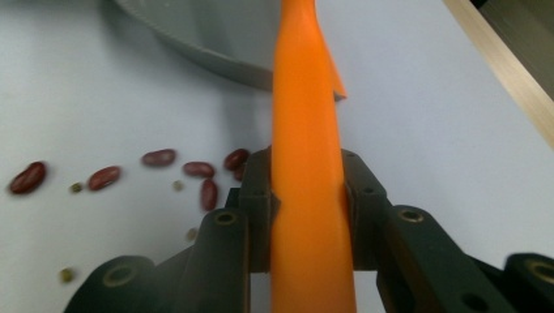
How far away from the viewer does pixel (204,56) sit?
That's 15.8 cm.
I need to know which is nearer the camera, pixel (384,222) or pixel (46,118).
Pixel (384,222) is nearer the lens.
which is deeper pixel (275,243) or pixel (29,168)
Pixel (29,168) is more distant.
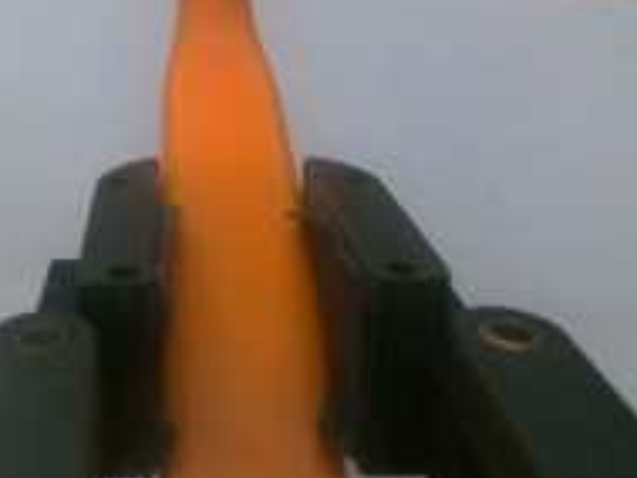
How far away from the viewer does pixel (594,176) sit?
That's 26.2 cm.
I need to know which is nearer the camera, pixel (11,126) or pixel (294,18).
Pixel (11,126) is nearer the lens.
which is deeper pixel (433,287) or pixel (372,112)
Pixel (372,112) is more distant.
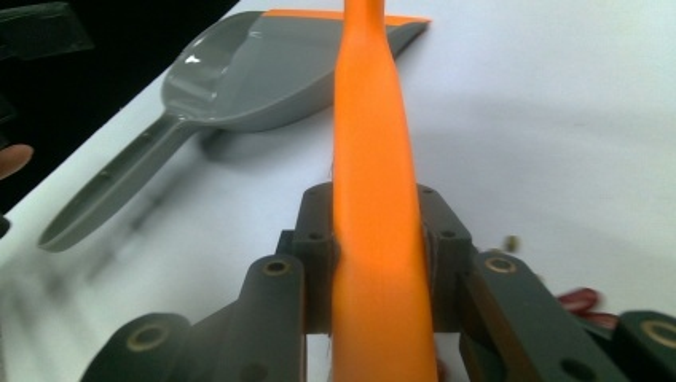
How far away from the viewer does pixel (444,159) sit?
That's 16.3 cm.
I need to know which is nearer the camera, pixel (303,18) or pixel (426,314).
Pixel (426,314) is nearer the lens.
which is deeper pixel (268,24) or pixel (254,194)
Pixel (268,24) is more distant.
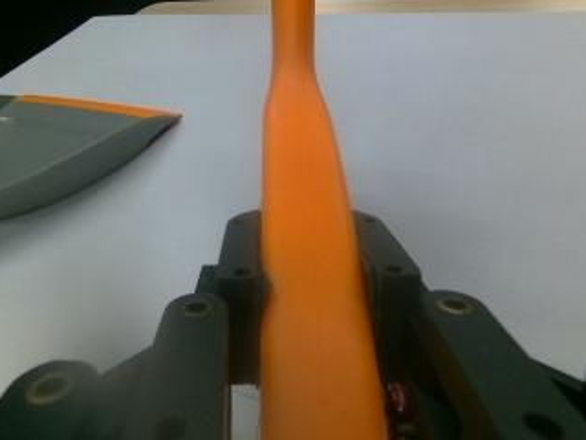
How far away from the viewer does pixel (524,241) sit?
That's 16.5 cm.
I need to know which is nearer the camera, pixel (101,43) or pixel (81,143).
Pixel (81,143) is nearer the lens.
which is deeper pixel (539,231) or pixel (372,200)
Pixel (372,200) is more distant.
